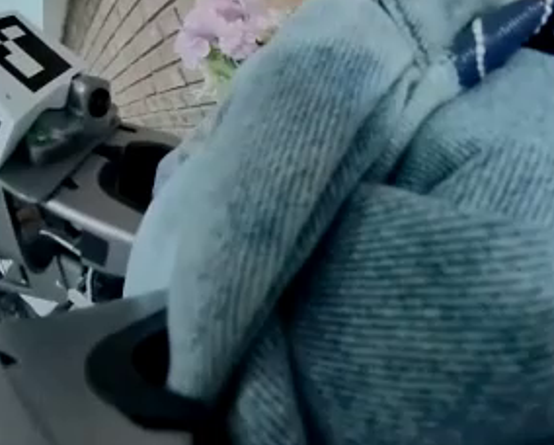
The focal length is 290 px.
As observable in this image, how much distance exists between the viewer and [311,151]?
0.216ft

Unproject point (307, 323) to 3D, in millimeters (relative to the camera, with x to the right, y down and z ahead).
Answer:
(7, 25, 76)

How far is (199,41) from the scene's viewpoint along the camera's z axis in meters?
0.291

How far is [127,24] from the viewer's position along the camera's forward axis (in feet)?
2.336

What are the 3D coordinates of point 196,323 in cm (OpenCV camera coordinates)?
(-2.0, 2.5, 7.8)

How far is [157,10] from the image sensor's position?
0.560 metres

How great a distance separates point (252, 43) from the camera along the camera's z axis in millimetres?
272

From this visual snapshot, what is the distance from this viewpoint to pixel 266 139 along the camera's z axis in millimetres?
69

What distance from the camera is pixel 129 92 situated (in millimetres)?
1068

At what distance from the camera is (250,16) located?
274 mm

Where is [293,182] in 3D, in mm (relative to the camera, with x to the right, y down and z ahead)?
(4, -9, 67)

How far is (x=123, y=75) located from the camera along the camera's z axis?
99.5 cm

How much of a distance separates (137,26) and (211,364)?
0.868 metres
